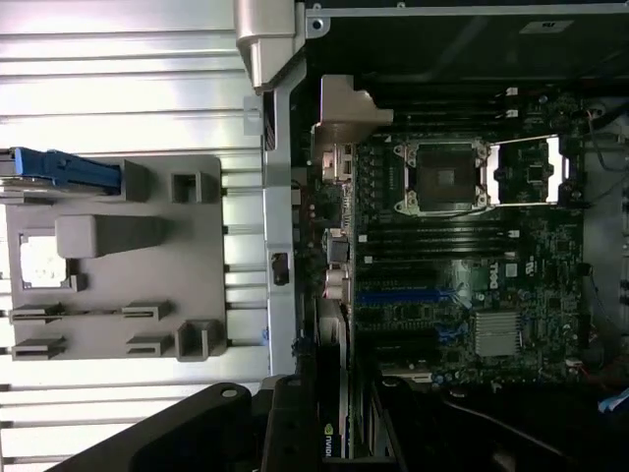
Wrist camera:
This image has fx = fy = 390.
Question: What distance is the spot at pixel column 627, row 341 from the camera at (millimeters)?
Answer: 398

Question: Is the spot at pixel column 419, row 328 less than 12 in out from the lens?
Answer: no

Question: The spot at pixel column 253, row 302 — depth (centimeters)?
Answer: 40.4

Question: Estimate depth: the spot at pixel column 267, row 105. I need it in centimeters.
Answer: 24.3

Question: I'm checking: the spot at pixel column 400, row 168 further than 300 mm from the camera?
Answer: yes

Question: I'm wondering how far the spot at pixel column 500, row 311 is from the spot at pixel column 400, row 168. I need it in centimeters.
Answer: 17.5

